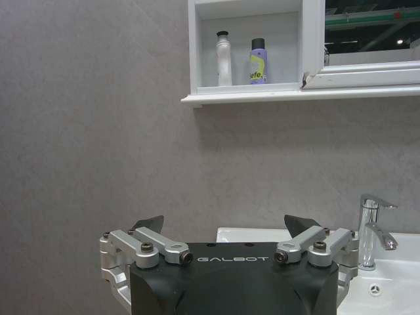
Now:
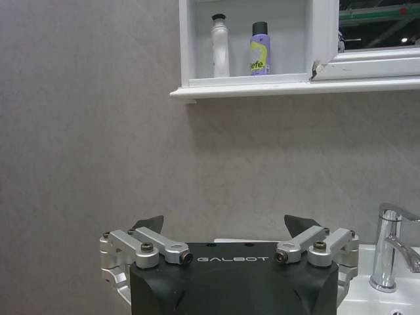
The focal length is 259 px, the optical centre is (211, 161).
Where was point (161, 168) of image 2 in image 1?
[171, 165]
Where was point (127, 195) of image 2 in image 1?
[140, 189]
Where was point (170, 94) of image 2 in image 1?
[181, 100]
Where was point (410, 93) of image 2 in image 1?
[387, 99]
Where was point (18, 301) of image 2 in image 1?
[38, 287]
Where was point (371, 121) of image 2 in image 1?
[355, 123]
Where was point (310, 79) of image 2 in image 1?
[301, 88]
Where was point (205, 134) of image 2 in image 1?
[209, 135]
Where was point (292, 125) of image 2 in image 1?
[286, 127]
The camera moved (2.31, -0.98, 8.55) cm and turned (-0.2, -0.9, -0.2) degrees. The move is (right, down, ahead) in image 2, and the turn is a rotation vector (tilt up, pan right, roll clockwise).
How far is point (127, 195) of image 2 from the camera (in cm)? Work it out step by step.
Same point in image 1: (140, 189)
Lens distortion: small
Corrected for the turn = (140, 189) rotated by (0.2, 0.9, 0.2) degrees = (144, 188)
Disparity in x = 144 - 127 = 17 px
Pixels from centre = 144 - 211 = -67 px
Depth = (focal length * move right - pixels from centre * move ahead) / disparity = (259 * 2.31 - (-67) * 8.55) / 17 = (598.29 - (-572.85)) / 17 = 1171.14 / 17 = 68.9 cm
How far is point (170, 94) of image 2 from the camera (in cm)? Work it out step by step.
Same point in image 1: (181, 100)
Lens distortion: small
Corrected for the turn = (181, 100) rotated by (0.2, 0.9, 0.2) degrees = (185, 99)
Disparity in x = 185 - 170 = 15 px
Pixels from centre = 185 - 211 = -26 px
Depth = (focal length * move right - pixels from centre * move ahead) / disparity = (259 * 2.31 - (-26) * 8.55) / 15 = (598.29 - (-222.3)) / 15 = 820.59 / 15 = 54.7 cm
